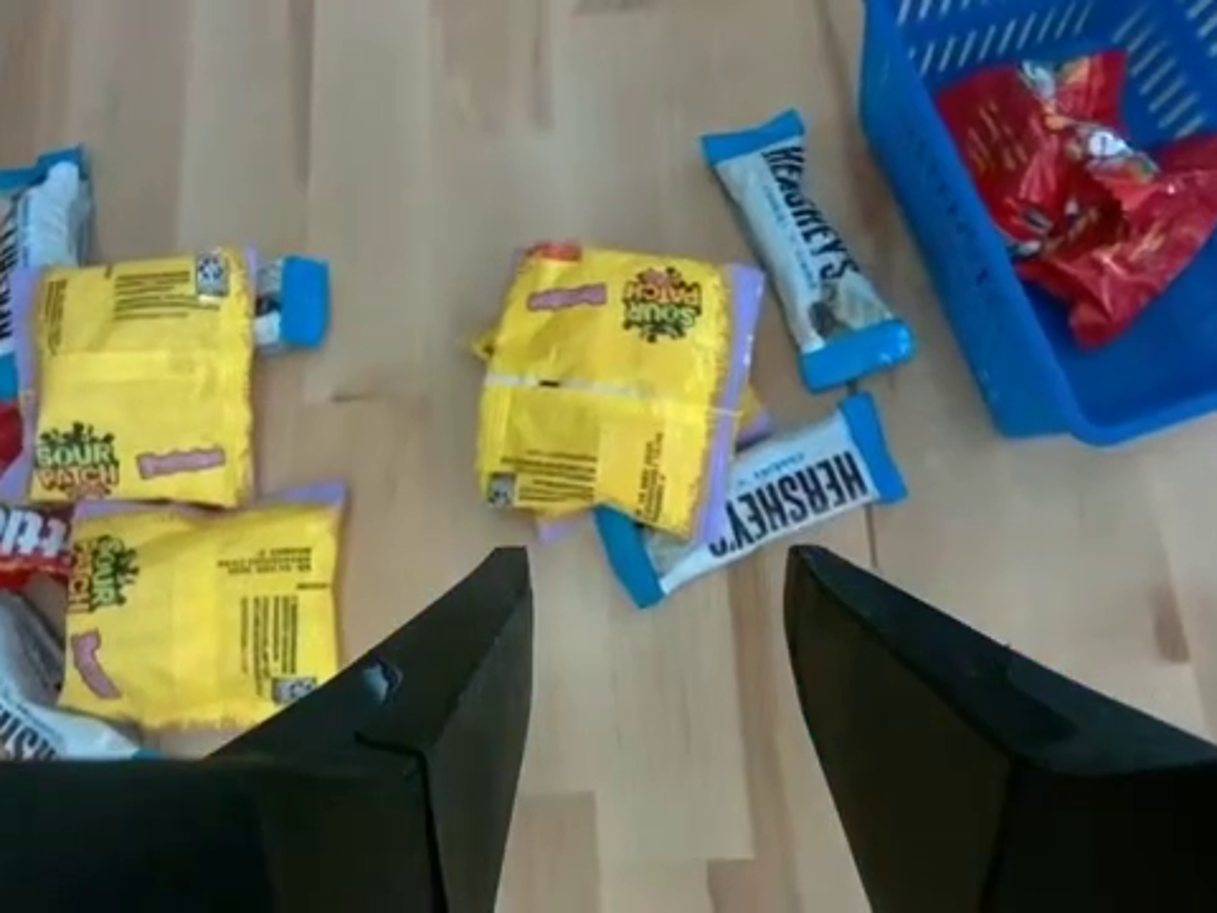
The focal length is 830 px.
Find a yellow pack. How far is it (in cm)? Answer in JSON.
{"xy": [204, 645], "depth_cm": 22.8}
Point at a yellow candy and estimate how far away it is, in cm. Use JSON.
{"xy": [140, 440], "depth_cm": 24.2}
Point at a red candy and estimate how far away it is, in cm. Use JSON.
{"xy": [1104, 211], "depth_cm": 24.4}
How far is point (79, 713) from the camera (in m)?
0.228
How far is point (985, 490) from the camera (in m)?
0.251
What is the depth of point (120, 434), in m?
0.240
